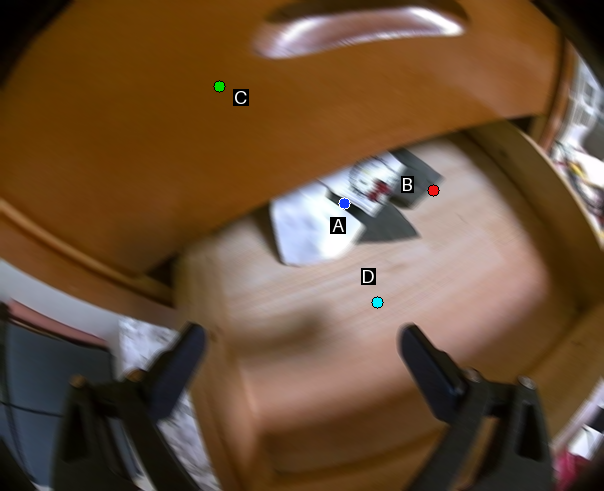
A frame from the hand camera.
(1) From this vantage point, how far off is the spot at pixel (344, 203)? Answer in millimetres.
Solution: 182 millimetres
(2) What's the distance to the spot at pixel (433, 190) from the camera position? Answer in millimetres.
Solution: 184 millimetres
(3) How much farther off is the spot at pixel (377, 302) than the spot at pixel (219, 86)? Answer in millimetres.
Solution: 107 millimetres
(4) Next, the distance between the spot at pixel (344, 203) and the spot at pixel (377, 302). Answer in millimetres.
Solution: 83 millimetres
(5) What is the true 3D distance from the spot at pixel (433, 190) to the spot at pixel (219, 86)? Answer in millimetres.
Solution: 196 millimetres
